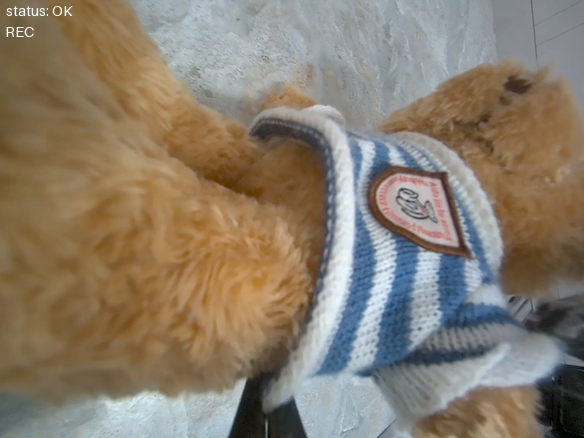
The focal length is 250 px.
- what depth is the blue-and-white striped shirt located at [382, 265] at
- 7.9 cm
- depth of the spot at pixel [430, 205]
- 9.5 cm
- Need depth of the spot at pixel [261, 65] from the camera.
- 18.5 cm
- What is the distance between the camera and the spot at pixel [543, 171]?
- 11.9 cm
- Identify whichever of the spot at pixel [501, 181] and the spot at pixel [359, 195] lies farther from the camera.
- the spot at pixel [501, 181]
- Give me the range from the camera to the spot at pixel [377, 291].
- 7.7 cm
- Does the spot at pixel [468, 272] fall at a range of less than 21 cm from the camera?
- yep
